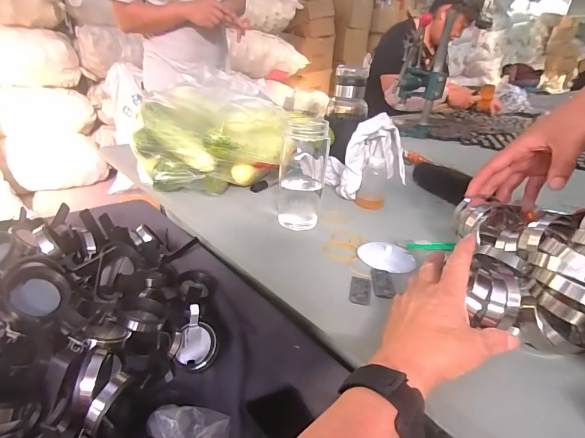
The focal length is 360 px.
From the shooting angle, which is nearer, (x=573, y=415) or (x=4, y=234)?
(x=573, y=415)

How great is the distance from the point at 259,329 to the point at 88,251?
318 millimetres

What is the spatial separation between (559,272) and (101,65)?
2.73 meters

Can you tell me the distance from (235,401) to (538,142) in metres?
0.52

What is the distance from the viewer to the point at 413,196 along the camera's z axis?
0.73m

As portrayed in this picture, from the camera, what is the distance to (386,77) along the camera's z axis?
167.2 centimetres

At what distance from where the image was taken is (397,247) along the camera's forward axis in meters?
0.51

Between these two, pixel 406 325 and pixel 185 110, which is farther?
pixel 185 110

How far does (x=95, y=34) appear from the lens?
2.22m

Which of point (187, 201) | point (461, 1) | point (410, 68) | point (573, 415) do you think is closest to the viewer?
point (573, 415)

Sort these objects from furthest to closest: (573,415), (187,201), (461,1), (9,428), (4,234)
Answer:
1. (461,1)
2. (187,201)
3. (4,234)
4. (9,428)
5. (573,415)

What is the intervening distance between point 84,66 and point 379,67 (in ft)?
6.36

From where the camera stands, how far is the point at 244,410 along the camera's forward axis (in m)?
0.46

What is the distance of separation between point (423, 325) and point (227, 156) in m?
0.44

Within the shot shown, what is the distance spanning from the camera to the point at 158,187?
2.055ft

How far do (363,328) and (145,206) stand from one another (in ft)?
2.68

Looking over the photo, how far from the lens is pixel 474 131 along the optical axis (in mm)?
1375

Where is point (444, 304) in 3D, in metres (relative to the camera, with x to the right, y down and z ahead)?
(0.127, 0.073, 0.305)

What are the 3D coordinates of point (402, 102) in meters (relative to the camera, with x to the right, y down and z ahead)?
(0.376, -0.401, 1.281)

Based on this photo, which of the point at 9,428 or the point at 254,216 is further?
the point at 254,216

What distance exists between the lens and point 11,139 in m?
2.23

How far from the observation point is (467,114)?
1.76 m

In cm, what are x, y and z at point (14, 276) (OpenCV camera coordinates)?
(-34.0, 7.1, 41.2)
